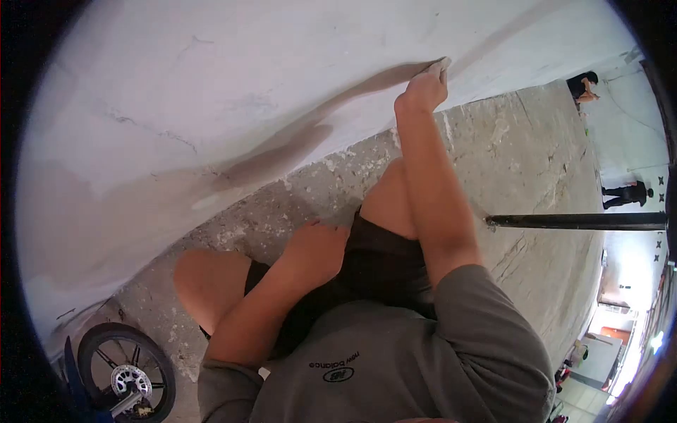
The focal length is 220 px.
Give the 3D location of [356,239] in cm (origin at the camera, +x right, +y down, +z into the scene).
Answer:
(1.3, 4.9, 42.9)

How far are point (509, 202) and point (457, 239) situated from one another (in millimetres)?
1056

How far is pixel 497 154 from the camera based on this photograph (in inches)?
38.53

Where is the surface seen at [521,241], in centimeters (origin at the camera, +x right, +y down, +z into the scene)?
(105.0, 16.3, 102.2)

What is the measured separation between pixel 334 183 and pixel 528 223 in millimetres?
932

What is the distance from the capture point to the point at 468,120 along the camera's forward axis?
0.91 meters

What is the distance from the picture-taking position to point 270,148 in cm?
38.2

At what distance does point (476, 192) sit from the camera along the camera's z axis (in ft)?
3.02

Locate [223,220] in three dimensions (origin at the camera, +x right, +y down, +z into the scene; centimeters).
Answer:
(-41.8, 2.1, 63.3)

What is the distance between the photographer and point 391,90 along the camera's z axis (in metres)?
0.37

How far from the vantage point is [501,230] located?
963mm

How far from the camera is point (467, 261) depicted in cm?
25.6

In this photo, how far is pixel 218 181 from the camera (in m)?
0.37

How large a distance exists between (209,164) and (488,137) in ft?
4.07

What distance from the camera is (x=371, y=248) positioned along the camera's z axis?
0.40 meters

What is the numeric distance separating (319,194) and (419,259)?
45.9cm

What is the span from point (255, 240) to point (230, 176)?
33.2 centimetres
